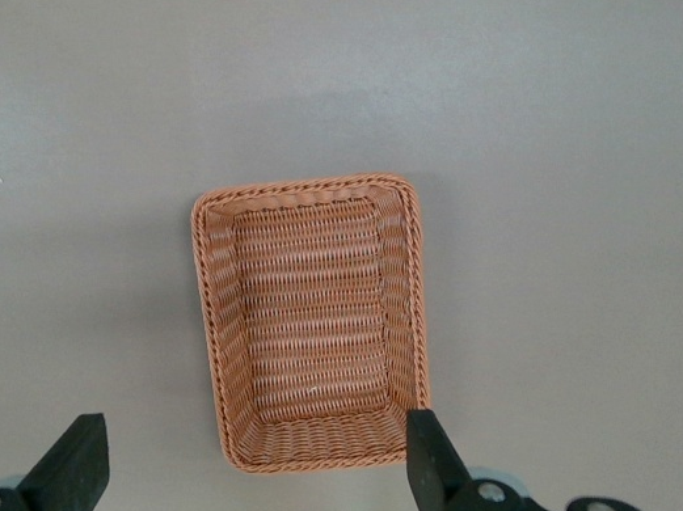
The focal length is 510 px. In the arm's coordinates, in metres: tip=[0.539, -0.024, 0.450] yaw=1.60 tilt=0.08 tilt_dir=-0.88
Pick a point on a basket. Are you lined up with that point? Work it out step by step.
Basket: pixel (310, 265)
Spot straight below the gripper: (302, 224)
Error right in the picture ≈ 0.009 m
Error up in the picture ≈ -0.049 m
Picture right, in the arm's axes = (cos(yaw), sin(yaw)) = (cos(1.60), sin(1.60)) = (-0.029, 1.000)
Picture up, in the arm's axes = (-sin(yaw), cos(yaw)) = (-1.000, -0.029)
Move = error right × picture right + error up × picture up = 0.009 × (-0.029, 1.000) + (-0.049) × (-1.000, -0.029) = (0.049, 0.010) m
Target = tip + move = (0.539, -0.024) + (0.049, 0.010) = (0.588, -0.014) m
Distance to move = √(0.049² + 0.010²) = 0.050 m
Lined up (within 0.02 m)? 0.050 ≥ 0.02, so no
